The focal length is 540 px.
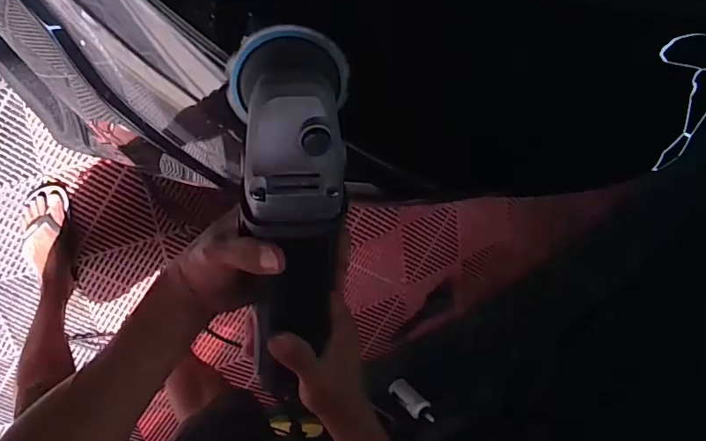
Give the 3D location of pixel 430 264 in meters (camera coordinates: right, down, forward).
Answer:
(0.223, 0.130, 1.536)

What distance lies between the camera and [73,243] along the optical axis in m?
1.00

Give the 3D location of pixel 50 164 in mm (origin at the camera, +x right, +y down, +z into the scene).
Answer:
(-587, -94, 938)

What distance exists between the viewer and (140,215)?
1075mm

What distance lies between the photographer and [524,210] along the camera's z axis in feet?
5.73

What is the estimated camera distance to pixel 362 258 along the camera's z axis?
4.565 feet

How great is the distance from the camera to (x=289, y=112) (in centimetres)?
30.7

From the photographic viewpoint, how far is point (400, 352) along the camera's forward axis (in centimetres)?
158.2

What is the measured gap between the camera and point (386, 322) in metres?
1.51

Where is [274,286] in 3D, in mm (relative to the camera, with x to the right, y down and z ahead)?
(-53, 46, 375)

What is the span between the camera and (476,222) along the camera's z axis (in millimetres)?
1608

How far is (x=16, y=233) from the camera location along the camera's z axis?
0.94m
